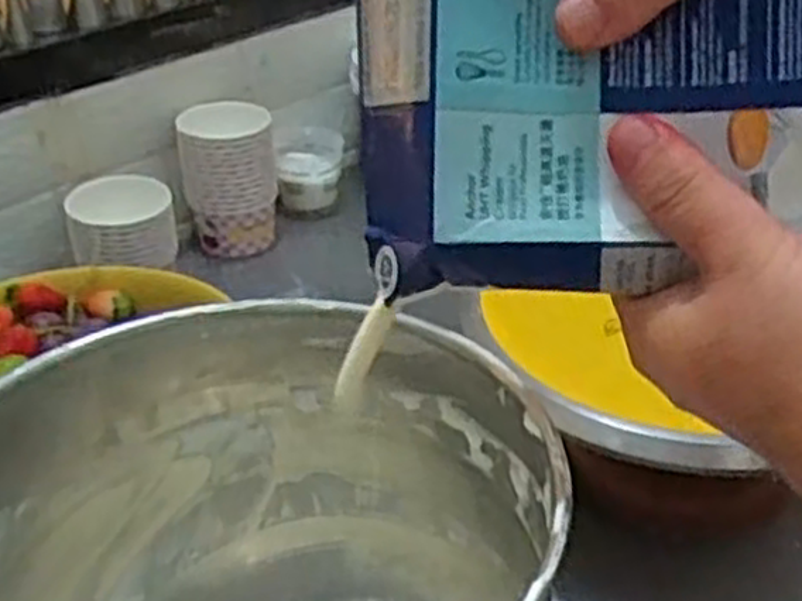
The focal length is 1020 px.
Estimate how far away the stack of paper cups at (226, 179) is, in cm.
95.7
